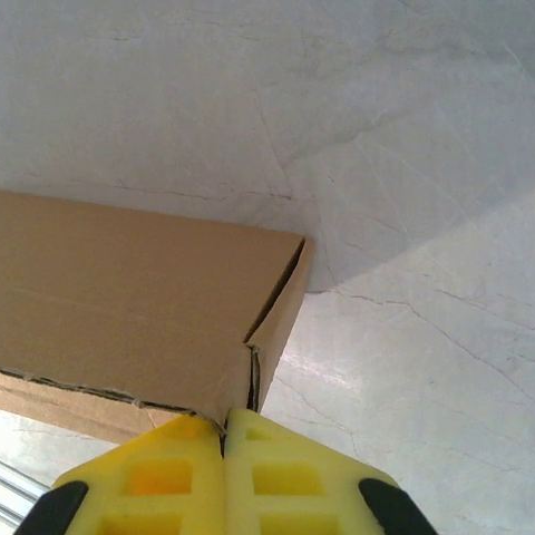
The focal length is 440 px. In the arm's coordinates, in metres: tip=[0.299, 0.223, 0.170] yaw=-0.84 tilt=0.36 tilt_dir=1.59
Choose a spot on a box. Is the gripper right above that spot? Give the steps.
Box: pixel (101, 322)
Where the gripper would land: (242, 388)
Gap right in the picture: about -0.043 m
Gap up in the picture: about 0.012 m
Picture right, in the arm's axes = (cos(yaw), sin(yaw)) = (cos(-0.84), sin(-0.84)) = (0.667, -0.745)
Picture up, in the arm's axes = (-sin(yaw), cos(yaw)) = (0.745, 0.667)
Move = gap right * picture right + gap up * picture up = -0.043 * (0.667, -0.745) + 0.012 * (0.745, 0.667) = (-0.020, 0.040) m
New position = tip + move = (0.299, 0.223) + (-0.020, 0.040) = (0.279, 0.263) m
Length of the move = sqrt((-0.020)^2 + 0.040^2) = 0.045 m
Lined up (within 0.02 m)? 0.045 >= 0.02, so no
